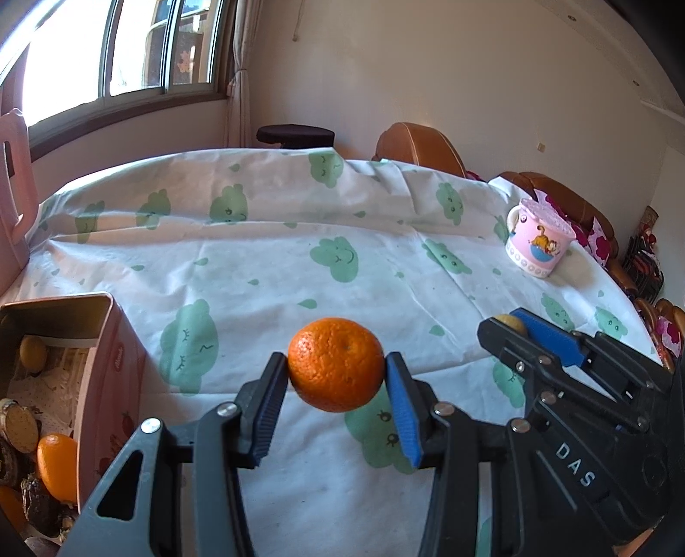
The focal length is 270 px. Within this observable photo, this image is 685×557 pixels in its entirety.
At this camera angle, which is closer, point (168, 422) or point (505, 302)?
point (168, 422)

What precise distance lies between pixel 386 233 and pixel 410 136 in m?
1.145

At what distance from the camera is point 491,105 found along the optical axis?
5.768 feet

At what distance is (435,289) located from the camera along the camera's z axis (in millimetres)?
232

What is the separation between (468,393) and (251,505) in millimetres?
149

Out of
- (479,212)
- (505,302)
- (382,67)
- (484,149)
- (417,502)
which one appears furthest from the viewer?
(484,149)

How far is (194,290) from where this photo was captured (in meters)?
0.181

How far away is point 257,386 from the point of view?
0.088 metres

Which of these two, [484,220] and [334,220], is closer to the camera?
[334,220]

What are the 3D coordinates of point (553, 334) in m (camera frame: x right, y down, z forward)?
(0.122, 0.030, 0.114)

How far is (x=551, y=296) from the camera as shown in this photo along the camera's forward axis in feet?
0.899

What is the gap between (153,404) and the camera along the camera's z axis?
0.359ft

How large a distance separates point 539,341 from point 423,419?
10.7 cm

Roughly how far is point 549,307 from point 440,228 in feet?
0.587

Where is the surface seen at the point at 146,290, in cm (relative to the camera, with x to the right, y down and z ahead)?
(-15.6, 0.7, 17.0)

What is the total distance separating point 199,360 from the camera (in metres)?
0.139

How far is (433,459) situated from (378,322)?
0.437 feet

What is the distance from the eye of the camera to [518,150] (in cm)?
196.6

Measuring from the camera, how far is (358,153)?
86.89 inches

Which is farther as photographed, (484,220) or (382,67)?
(382,67)

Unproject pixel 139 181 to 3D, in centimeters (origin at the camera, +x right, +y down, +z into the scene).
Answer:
(-24.3, -12.1, 23.5)

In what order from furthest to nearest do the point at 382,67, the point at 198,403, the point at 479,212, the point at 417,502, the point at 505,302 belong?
the point at 382,67 > the point at 479,212 > the point at 505,302 > the point at 198,403 > the point at 417,502

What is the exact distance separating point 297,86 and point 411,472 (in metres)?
2.521
